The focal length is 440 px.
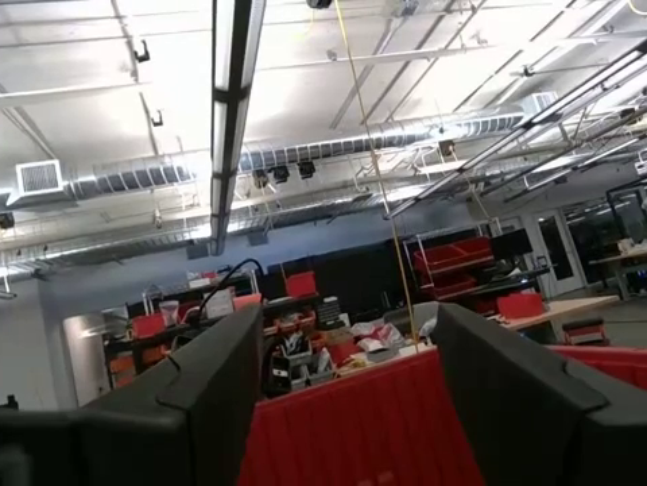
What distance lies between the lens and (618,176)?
19.956 ft

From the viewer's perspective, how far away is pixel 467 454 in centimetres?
59.0

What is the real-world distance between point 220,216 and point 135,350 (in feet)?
6.476

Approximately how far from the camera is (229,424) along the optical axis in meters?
0.076

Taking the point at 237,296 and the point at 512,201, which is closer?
the point at 237,296

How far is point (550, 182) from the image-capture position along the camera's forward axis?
5.957 metres

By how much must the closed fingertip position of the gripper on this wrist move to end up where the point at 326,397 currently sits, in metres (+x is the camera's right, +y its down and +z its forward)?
(-0.002, 0.186, 0.466)

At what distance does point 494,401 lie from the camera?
80mm

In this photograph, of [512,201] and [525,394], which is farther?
[512,201]

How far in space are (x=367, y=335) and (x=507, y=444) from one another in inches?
110.90

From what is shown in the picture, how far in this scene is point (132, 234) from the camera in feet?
16.448

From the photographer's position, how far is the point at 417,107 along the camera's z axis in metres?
4.719

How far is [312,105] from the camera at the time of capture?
163.08 inches

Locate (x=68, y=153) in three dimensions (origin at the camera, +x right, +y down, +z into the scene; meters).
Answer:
(-2.318, -0.813, 3.830)

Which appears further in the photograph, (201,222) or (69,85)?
(201,222)

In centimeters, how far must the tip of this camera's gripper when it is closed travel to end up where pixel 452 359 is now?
2.6

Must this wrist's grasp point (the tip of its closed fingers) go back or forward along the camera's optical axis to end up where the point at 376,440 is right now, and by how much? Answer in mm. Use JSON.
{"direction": "forward", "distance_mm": 462}

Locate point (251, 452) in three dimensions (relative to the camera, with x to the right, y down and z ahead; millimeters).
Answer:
(-90, 261, 535)

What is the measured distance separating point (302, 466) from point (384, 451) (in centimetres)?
11.0

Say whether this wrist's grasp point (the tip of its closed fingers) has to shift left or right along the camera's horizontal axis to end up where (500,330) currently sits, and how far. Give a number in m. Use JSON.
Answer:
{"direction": "right", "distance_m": 0.029}

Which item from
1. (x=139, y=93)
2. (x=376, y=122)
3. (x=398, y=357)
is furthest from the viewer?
(x=376, y=122)

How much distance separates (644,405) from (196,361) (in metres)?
0.066

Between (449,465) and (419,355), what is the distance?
0.475 ft

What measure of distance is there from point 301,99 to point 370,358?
8.272 feet

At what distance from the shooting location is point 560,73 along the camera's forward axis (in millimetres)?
4704

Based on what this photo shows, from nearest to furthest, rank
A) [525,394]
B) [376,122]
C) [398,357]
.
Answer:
[525,394] → [398,357] → [376,122]

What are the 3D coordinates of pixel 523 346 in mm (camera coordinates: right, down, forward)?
(36, 19, 80)
